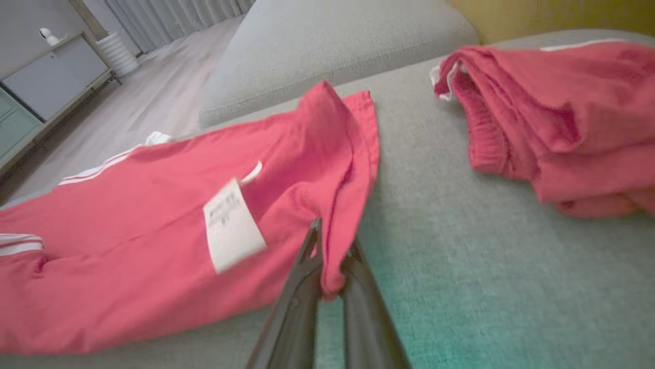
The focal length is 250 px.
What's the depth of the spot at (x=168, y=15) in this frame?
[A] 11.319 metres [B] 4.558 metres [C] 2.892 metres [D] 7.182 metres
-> [C]
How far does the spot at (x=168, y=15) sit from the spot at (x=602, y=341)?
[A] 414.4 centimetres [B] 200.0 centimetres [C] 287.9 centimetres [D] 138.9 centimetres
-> [A]
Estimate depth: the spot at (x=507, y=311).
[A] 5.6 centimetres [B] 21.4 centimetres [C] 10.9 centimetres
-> [C]
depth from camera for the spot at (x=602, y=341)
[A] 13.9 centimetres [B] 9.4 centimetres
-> [B]
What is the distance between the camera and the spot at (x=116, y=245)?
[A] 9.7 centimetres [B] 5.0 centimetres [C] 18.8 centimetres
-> [C]
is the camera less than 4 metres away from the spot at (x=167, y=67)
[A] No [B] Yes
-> [B]
